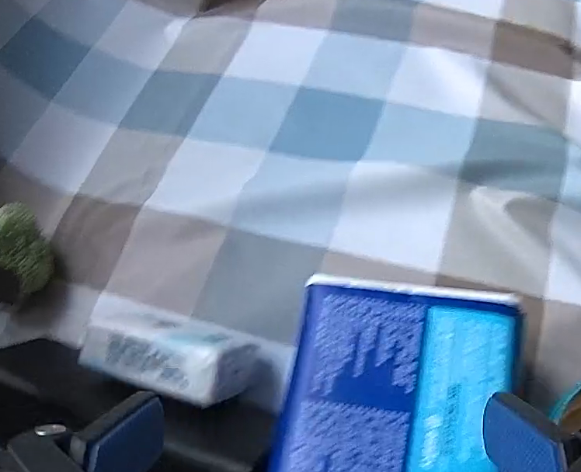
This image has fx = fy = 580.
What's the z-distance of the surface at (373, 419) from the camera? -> 223 millimetres
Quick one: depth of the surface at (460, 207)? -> 335 millimetres
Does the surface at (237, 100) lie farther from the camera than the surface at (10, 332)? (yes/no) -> Yes
